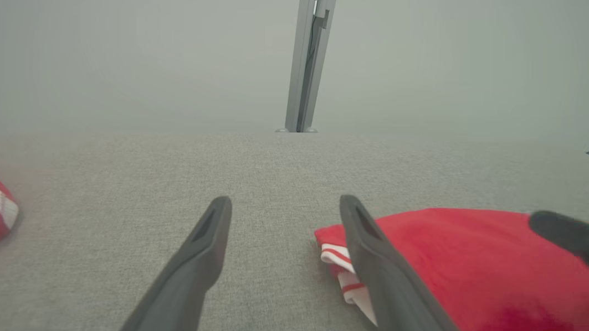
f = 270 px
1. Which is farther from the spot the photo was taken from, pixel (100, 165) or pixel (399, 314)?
Pixel (100, 165).
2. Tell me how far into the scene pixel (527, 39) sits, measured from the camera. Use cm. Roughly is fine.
Approx. 65 cm.
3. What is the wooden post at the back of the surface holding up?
The post looks like metal rather than wood, and whatever it holds up is out of view.
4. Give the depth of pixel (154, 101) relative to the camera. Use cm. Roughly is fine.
Approx. 60 cm.
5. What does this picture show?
A gripper's two dark fingers are above a grey textured surface, with red fabric with white-striped trim at the right, a bit of red and white at the left edge, and a metal post at the back.
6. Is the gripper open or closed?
The gripper is open, with a gap between its two fingers.
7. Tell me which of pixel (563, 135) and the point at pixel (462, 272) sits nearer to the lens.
The point at pixel (462, 272).
